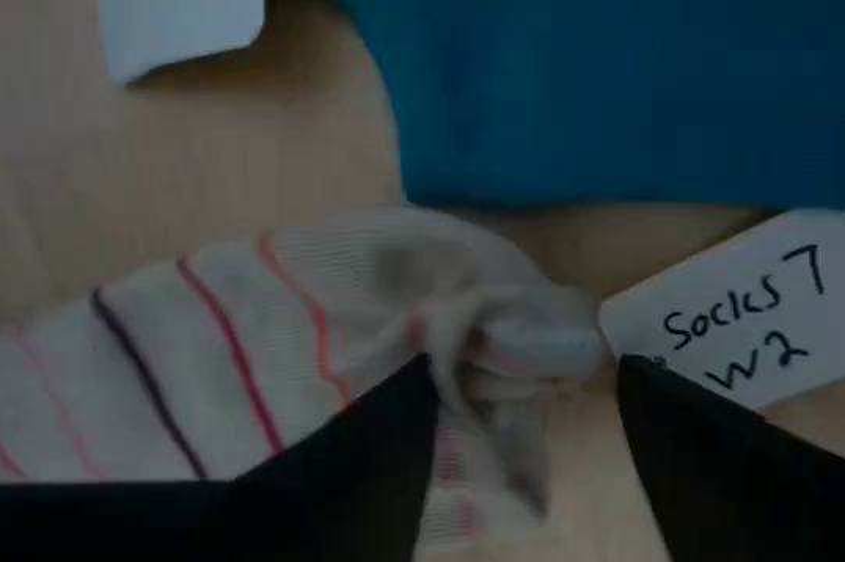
Sideways bump of the white tag located at (764, 319) with the gripper: trailing edge is right or left, camera view?
Left

Seen from the camera, to align the gripper with the white tag located at (764, 319), should I move the gripper left or right?
Right

